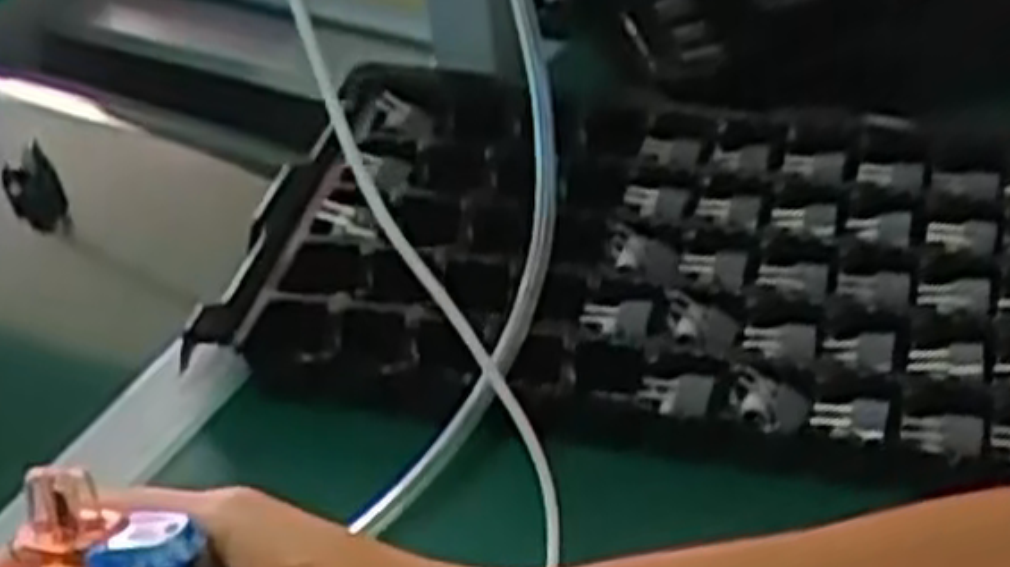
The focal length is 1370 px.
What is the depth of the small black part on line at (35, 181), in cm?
69.7
